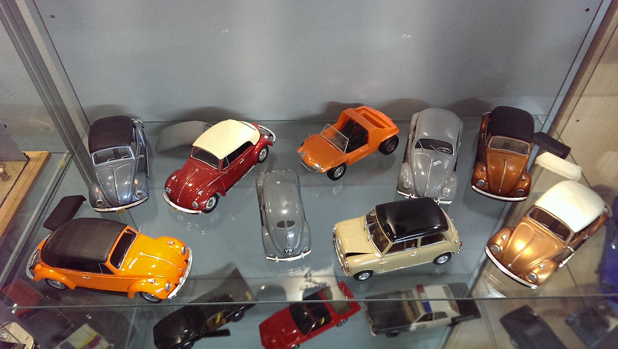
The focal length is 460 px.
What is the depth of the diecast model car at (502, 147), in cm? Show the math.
Opposite edges: (513, 107), (498, 199)
Physical size ≈ 15.7 cm
Apparent size = √((513 - 498)² + (199 - 107)²) = 93 px
Distance from the camera = focal length × physical size / apparent size = 460 × 15.7 / 93 = 77.7 cm
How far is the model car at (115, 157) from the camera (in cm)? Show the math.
Opposite edges: (115, 115), (120, 210)
Physical size ≈ 15.5 cm
Apparent size = √((120 - 115)² + (210 - 115)²) = 95 px
Distance from the camera = focal length × physical size / apparent size = 460 × 15.5 / 95 = 75.1 cm
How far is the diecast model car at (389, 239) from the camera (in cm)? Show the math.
Opposite edges: (334, 249), (454, 224)
Physical size ≈ 17.2 cm
Apparent size = √((454 - 334)² + (249 - 224)²) = 123 px
Distance from the camera = focal length × physical size / apparent size = 460 × 17.2 / 123 = 64.3 cm
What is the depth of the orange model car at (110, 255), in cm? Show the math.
Opposite edges: (43, 225), (181, 288)
Physical size ≈ 20.5 cm
Apparent size = √((181 - 43)² + (288 - 225)²) = 152 px
Distance from the camera = focal length × physical size / apparent size = 460 × 20.5 / 152 = 62.0 cm
